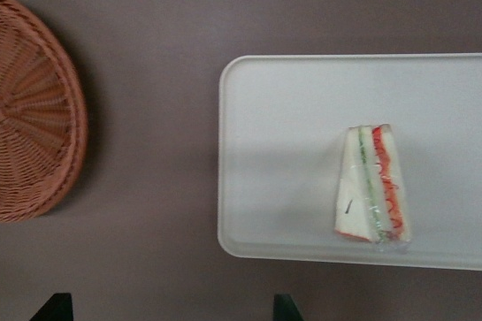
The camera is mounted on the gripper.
Q1. Checking: how far is the sandwich @ (371, 196) from my camera right now? Roughly is fine. Use a full sentence.
A1. The scene depth at the sandwich @ (371, 196) is 39 cm.

Q2. Estimate the sandwich @ (371, 196)'s real width, not how big it looks in the image. Roughly is fine. Use a full sentence.
A2. The sandwich @ (371, 196) measures 7 cm across.

Q3. What's the depth of the cream tray @ (279, 131) in this frame? Roughly is fine. Use a full sentence.
A3. The photo places the cream tray @ (279, 131) at a depth of 43 cm.

Q4. Check the length of the sandwich @ (371, 196). Roughly is fine. Use a full sentence.
A4. Measured along its longest side, the sandwich @ (371, 196) is about 13 cm.

Q5. How far is the sandwich @ (371, 196) located from the cream tray @ (279, 131)? Roughly is fine. Use a full sentence.
A5. The segment joining the sandwich @ (371, 196) and the cream tray @ (279, 131) has a length of 13 cm.

